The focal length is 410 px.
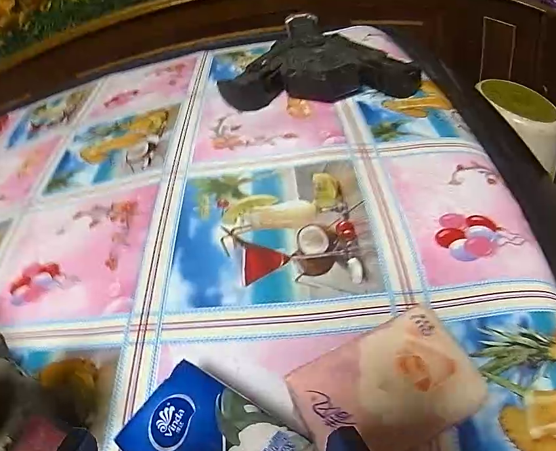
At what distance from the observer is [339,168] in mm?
302

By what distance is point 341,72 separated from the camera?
36.8cm

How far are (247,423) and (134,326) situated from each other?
10.3 cm

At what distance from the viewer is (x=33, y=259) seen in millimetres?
280

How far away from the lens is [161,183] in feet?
1.043

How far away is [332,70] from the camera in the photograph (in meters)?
0.366

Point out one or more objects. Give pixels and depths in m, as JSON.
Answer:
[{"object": "blue tissue pack", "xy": [214, 450], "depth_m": 0.143}, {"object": "pink tissue pack", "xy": [392, 387], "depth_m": 0.155}]

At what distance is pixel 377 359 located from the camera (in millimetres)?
165

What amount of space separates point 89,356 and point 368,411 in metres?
0.160

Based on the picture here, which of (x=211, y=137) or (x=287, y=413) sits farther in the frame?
(x=211, y=137)

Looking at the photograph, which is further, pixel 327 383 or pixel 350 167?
pixel 350 167

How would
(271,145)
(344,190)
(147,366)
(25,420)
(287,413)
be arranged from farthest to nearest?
(271,145), (344,190), (147,366), (287,413), (25,420)

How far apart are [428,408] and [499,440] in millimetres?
48

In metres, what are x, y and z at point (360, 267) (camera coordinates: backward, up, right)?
(-0.233, -0.023, 0.048)

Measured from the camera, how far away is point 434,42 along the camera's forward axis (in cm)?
110.8

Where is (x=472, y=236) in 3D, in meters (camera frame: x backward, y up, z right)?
(-0.238, -0.001, 0.123)

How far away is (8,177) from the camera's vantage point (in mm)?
392

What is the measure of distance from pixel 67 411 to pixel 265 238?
0.160 meters
